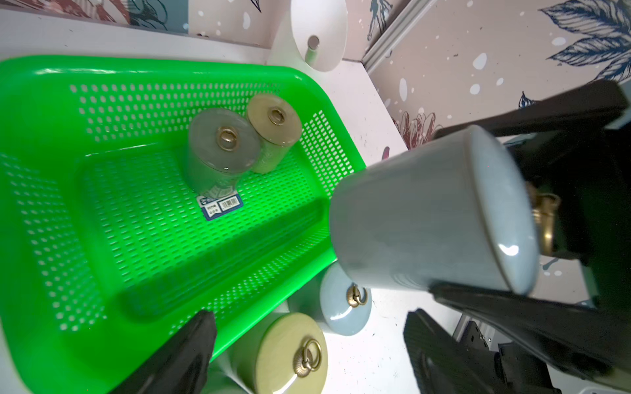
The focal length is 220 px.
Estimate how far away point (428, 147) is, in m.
0.103
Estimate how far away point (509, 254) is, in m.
0.082
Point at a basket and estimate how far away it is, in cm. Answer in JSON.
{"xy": [117, 259], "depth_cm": 23.3}
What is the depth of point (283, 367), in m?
0.197
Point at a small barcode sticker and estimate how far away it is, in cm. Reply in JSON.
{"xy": [215, 207], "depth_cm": 30.5}
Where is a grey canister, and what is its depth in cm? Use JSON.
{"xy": [430, 218], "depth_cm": 9.3}
